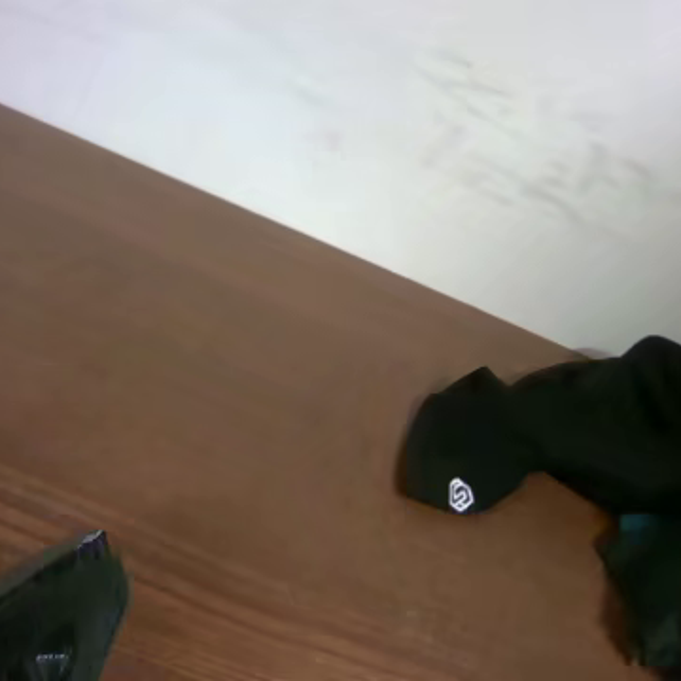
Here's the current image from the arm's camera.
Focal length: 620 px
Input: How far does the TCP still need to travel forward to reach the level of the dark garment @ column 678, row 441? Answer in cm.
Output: approximately 29.3 centimetres
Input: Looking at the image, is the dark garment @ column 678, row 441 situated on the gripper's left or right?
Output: right
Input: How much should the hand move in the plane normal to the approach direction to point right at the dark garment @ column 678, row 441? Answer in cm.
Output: 19.4 centimetres to the right, 17.4 centimetres down
